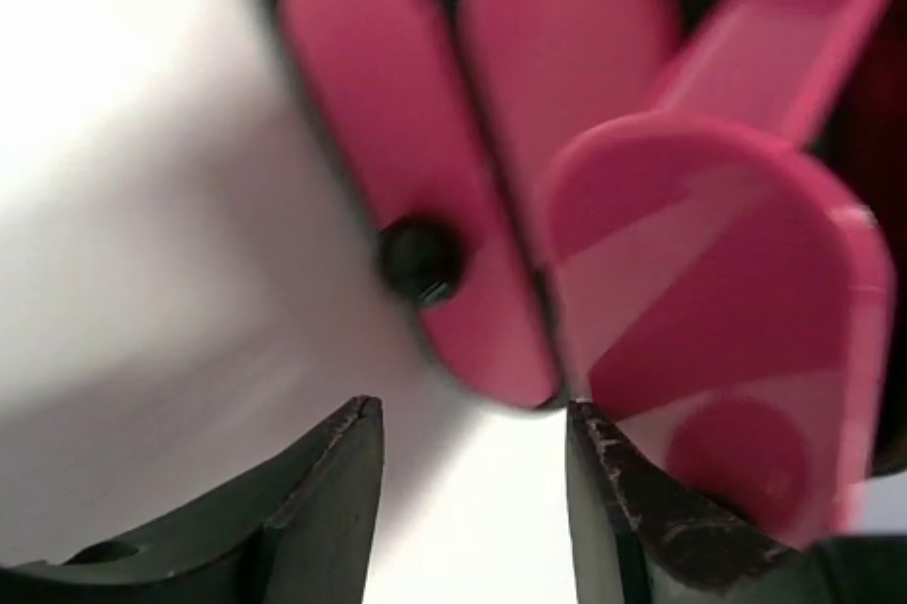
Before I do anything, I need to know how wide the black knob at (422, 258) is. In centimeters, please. About 3 centimeters across.
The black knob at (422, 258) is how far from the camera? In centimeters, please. Roughly 23 centimeters.
